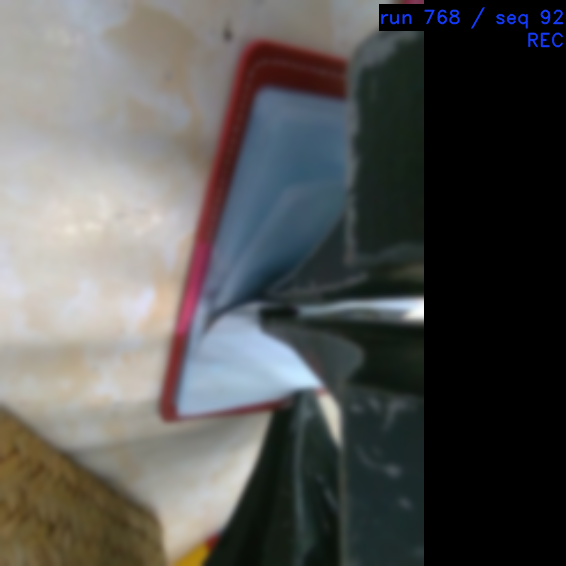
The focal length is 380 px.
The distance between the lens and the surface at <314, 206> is 12.8 cm.
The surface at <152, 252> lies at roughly 12.5 cm from the camera.
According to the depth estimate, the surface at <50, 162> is 9.7 cm from the camera.
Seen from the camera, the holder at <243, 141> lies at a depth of 11.0 cm.
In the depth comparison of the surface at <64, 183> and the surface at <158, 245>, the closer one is the surface at <64, 183>.
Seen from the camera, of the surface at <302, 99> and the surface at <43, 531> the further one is the surface at <43, 531>.
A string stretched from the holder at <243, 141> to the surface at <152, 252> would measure 4.4 cm.
